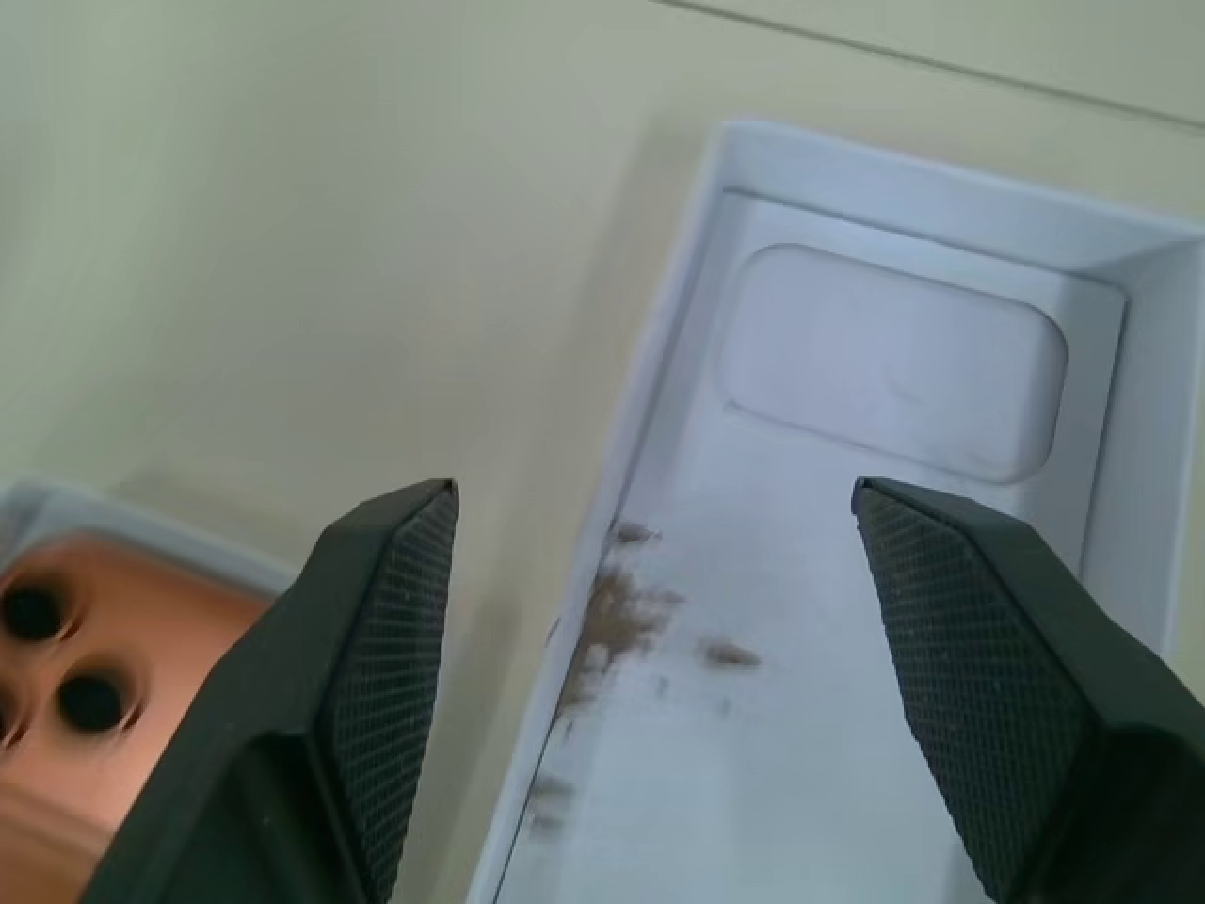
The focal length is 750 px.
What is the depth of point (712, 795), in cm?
14.0
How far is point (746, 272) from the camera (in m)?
0.172
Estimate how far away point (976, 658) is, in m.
0.072
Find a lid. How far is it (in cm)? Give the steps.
Position in the image: (902, 379)
Edge pixels: (729, 320), (1057, 407)
Apparent size = sqrt((1057 - 729)^2 + (407 - 320)^2) = 339 px
True size: about 7.5 cm
Distance = focal length * true size / apparent size = 750 * 7.5 / 339 = 16.6 cm
